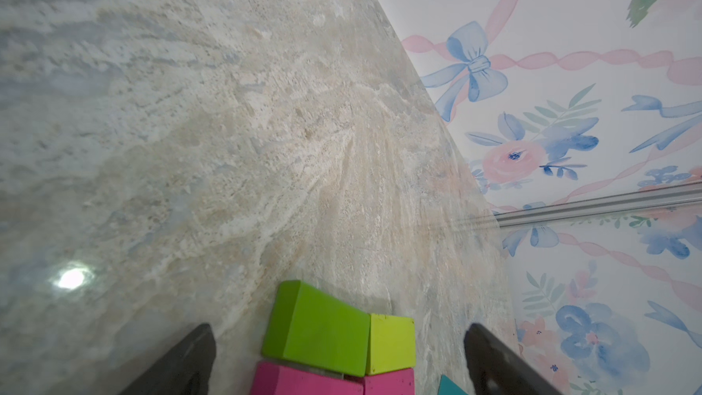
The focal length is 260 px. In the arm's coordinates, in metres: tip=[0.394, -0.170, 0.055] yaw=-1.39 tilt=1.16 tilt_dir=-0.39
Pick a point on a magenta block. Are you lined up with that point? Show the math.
Magenta block: pixel (390, 388)
Spot straight below the gripper: (290, 330)
Error right in the picture ≈ 0.081 m
Error up in the picture ≈ -0.033 m
Picture right, in the arm's axes = (cos(yaw), sin(yaw)) = (cos(-1.39), sin(-1.39)) = (0.180, -0.984)
Picture up, in the arm's axes = (-sin(yaw), cos(yaw)) = (0.984, 0.180)
Move = error right × picture right + error up × picture up = 0.081 × (0.180, -0.984) + (-0.033) × (0.984, 0.180) = (-0.018, -0.086) m
Goal = tip + move = (0.394, -0.170) + (-0.018, -0.086) = (0.376, -0.256) m
Distance to move = √((-0.018)² + (-0.086)²) = 0.088 m
Lined up (within 0.02 m)? 0.088 ≥ 0.02, so no
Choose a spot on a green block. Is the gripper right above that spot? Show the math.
Green block: pixel (316, 334)
Spot straight below the gripper: (290, 330)
Error right in the picture ≈ 0.016 m
Error up in the picture ≈ -0.002 m
Picture right, in the arm's axes = (cos(yaw), sin(yaw)) = (cos(-1.39), sin(-1.39)) = (0.180, -0.984)
Picture up, in the arm's axes = (-sin(yaw), cos(yaw)) = (0.984, 0.180)
Move = error right × picture right + error up × picture up = 0.016 × (0.180, -0.984) + (-0.002) × (0.984, 0.180) = (0.001, -0.016) m
Goal = tip + move = (0.394, -0.170) + (0.001, -0.016) = (0.395, -0.186) m
Distance to move = √(0.001² + (-0.016)²) = 0.016 m
Lined up (within 0.02 m)? 0.016 < 0.02, so yes
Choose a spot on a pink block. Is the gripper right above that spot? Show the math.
Pink block: pixel (287, 392)
Spot straight below the gripper: (290, 330)
Error right in the picture ≈ 0.001 m
Error up in the picture ≈ -0.021 m
Picture right, in the arm's axes = (cos(yaw), sin(yaw)) = (cos(-1.39), sin(-1.39)) = (0.180, -0.984)
Picture up, in the arm's axes = (-sin(yaw), cos(yaw)) = (0.984, 0.180)
Move = error right × picture right + error up × picture up = 0.001 × (0.180, -0.984) + (-0.021) × (0.984, 0.180) = (-0.020, -0.005) m
Goal = tip + move = (0.394, -0.170) + (-0.020, -0.005) = (0.374, -0.175) m
Distance to move = √((-0.020)² + (-0.005)²) = 0.021 m
Lined up (within 0.02 m)? 0.021 ≥ 0.02, so no
